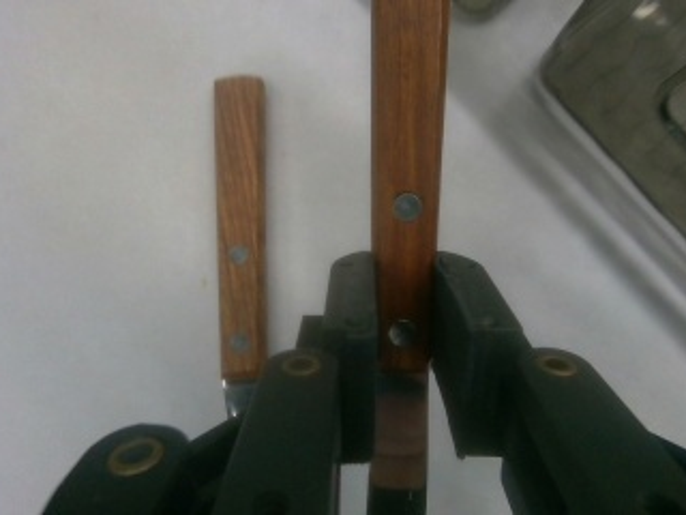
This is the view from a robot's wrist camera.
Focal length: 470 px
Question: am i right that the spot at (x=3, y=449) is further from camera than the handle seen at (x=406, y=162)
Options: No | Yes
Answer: Yes

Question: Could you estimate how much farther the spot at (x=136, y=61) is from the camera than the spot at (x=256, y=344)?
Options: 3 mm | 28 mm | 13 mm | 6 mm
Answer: 28 mm

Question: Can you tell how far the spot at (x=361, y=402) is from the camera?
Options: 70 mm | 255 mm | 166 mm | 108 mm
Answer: 70 mm

